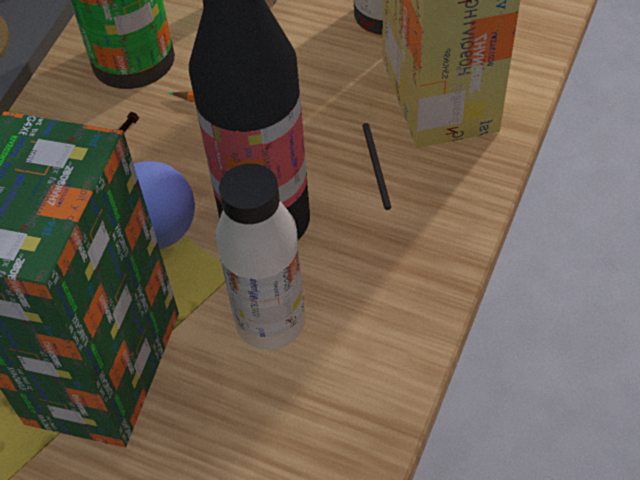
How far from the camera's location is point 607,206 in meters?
1.39

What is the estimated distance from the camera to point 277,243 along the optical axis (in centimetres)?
50.1

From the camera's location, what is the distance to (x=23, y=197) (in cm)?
43.5

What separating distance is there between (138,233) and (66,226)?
3.09 inches

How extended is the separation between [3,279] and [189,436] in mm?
174

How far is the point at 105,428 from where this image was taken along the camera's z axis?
522 mm

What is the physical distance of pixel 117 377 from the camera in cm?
50.7

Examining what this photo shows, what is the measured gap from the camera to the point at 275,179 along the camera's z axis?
0.49 metres

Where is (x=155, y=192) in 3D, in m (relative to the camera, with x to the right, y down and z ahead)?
(-0.100, -0.029, 0.580)

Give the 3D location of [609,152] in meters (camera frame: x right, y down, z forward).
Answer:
(0.438, -0.132, 1.445)

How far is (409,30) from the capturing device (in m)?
0.61

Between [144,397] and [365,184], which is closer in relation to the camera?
[144,397]

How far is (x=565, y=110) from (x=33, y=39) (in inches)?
38.67

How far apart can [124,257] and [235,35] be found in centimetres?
12.6

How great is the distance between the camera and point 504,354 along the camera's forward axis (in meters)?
1.25

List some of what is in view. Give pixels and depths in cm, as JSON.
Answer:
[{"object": "box", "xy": [77, 280], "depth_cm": 43.6}, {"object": "bottle", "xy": [260, 258], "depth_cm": 50.2}]

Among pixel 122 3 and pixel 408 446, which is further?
pixel 122 3

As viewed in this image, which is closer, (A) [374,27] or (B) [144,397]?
(B) [144,397]
